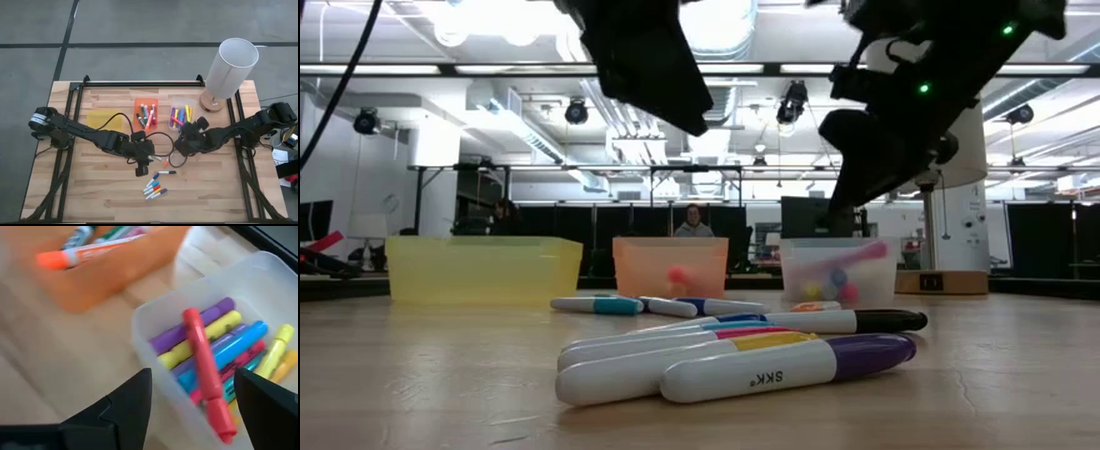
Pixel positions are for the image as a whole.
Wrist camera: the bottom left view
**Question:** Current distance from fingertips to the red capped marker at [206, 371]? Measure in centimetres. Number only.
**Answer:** 6.2

